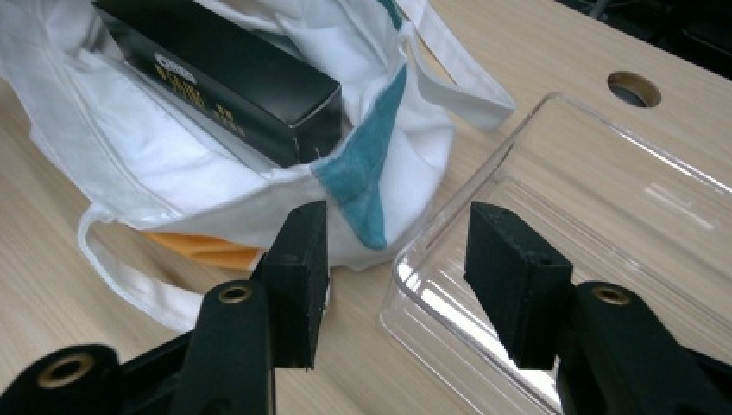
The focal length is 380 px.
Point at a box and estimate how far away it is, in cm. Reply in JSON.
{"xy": [268, 97], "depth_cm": 22.6}
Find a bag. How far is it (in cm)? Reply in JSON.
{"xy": [163, 182], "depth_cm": 22.7}
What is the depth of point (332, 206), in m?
0.155
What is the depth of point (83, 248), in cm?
17.0
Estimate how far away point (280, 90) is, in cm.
22.9
